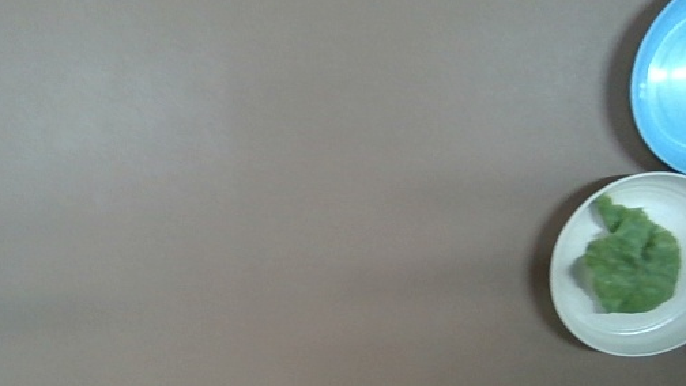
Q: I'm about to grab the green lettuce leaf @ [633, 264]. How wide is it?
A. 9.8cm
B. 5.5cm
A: A. 9.8cm
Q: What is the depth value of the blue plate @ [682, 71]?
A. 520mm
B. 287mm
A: A. 520mm
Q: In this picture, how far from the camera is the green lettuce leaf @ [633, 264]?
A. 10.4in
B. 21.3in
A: B. 21.3in
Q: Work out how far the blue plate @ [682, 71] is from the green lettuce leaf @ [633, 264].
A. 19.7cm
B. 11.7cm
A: A. 19.7cm
